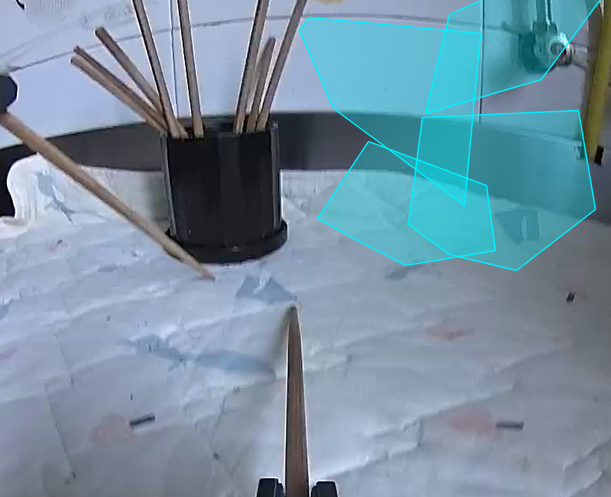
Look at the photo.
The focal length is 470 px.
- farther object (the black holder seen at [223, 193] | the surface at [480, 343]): the black holder seen at [223, 193]
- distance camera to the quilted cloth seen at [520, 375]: 9 inches
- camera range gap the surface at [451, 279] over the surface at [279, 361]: 4 inches
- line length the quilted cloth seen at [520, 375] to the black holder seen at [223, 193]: 10 inches
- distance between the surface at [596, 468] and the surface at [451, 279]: 8 inches
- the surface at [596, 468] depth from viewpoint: 7 inches
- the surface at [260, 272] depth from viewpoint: 15 inches
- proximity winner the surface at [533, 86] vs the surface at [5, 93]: the surface at [5, 93]
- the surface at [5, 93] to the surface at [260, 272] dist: 9 inches
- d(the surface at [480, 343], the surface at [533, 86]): 12 inches
